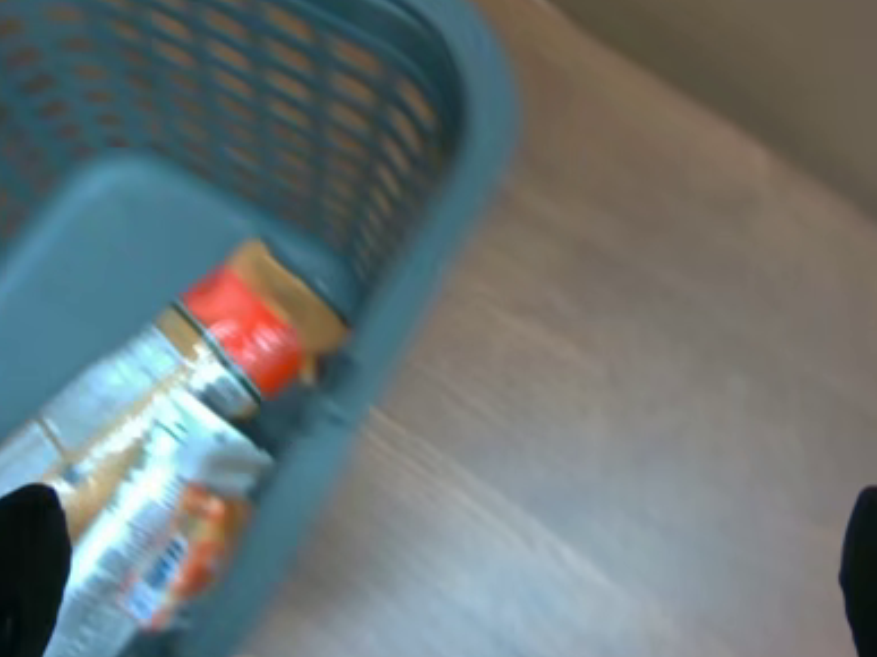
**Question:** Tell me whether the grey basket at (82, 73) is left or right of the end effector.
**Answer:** Left.

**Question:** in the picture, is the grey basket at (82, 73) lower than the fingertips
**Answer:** No.

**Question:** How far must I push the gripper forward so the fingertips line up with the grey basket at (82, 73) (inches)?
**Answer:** 14.4 in.

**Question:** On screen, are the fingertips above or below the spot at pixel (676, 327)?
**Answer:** Below.

